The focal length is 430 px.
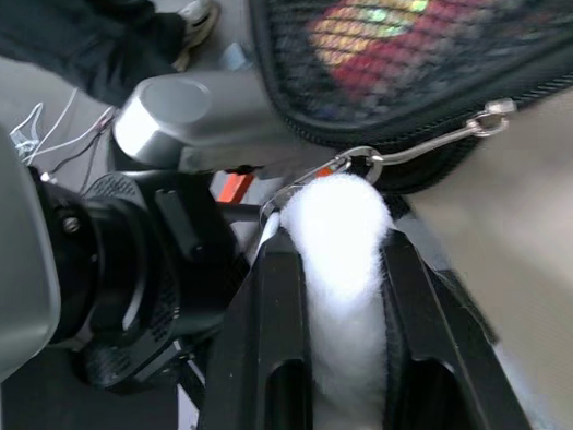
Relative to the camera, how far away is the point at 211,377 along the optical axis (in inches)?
2.36

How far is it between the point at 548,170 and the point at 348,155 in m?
0.059

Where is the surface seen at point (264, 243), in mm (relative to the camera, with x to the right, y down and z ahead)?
(-4, 5, 81)

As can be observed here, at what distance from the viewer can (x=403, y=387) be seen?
6.1 cm

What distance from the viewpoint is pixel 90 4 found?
0.835 meters

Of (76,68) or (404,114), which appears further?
(76,68)

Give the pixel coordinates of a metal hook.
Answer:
[427, 146]

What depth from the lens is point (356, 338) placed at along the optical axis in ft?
0.224

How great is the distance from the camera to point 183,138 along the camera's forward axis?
333 millimetres

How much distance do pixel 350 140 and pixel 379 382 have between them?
7.1 centimetres

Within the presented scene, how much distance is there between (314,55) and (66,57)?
837 millimetres

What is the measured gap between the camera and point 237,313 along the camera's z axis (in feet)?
0.221

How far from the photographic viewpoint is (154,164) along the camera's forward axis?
339 mm

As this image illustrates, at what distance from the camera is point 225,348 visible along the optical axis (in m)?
0.062

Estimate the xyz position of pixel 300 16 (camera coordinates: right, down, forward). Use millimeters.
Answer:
(5, -70, 148)

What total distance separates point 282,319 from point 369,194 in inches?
1.35

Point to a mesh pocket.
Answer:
(426,18)

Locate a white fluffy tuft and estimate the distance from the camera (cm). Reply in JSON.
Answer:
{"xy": [331, 213], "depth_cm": 8.1}

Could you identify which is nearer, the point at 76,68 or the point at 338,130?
the point at 338,130

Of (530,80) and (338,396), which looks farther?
(530,80)
